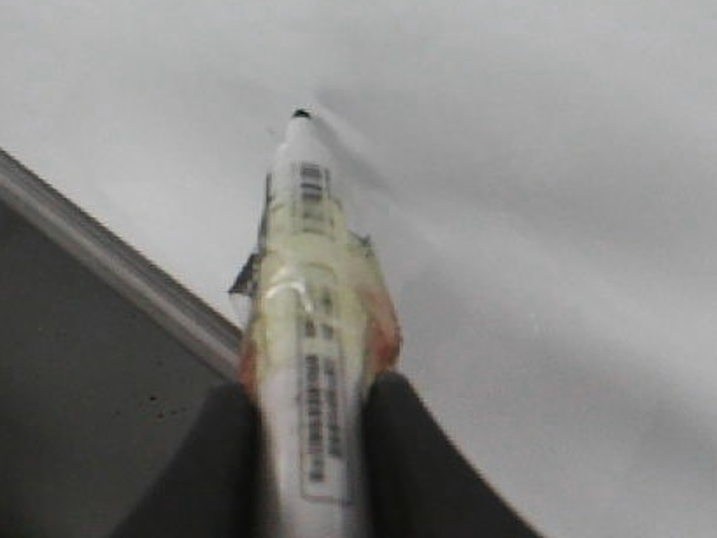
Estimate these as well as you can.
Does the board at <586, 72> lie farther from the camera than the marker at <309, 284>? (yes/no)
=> Yes
